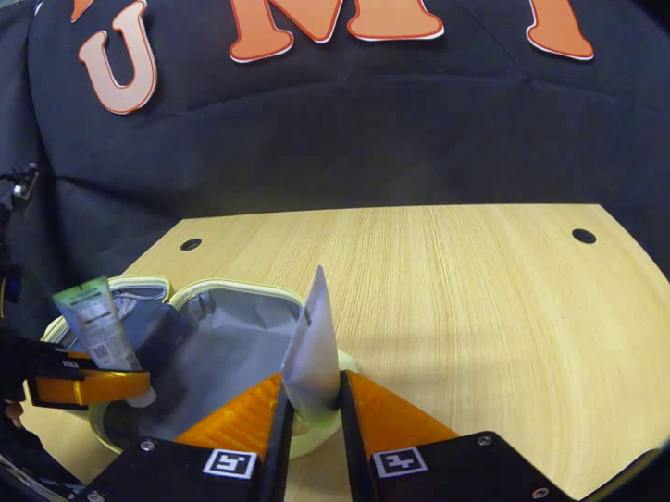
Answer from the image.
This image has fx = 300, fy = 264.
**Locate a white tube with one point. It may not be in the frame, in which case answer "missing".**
(312,348)

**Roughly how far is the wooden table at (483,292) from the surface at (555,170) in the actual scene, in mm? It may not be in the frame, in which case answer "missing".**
348

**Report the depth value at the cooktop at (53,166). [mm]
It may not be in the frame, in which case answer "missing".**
missing

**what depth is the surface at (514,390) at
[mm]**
256

